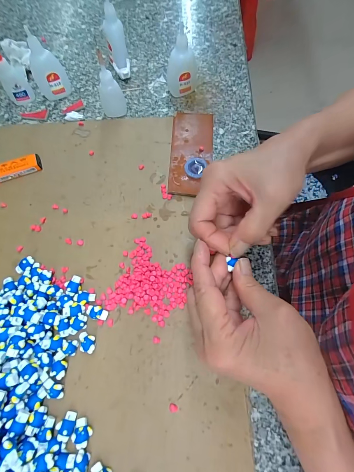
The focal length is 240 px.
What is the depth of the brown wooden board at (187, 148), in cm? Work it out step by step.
Edge pixels: (194, 113), (188, 196)
Real size ≈ 11.6 cm
Size in the image = √((194 − 188)² + (196 − 113)²) = 83 px
Depth = focal length × real size / size in the image = 240 × 11.6 / 83 = 33.5 cm
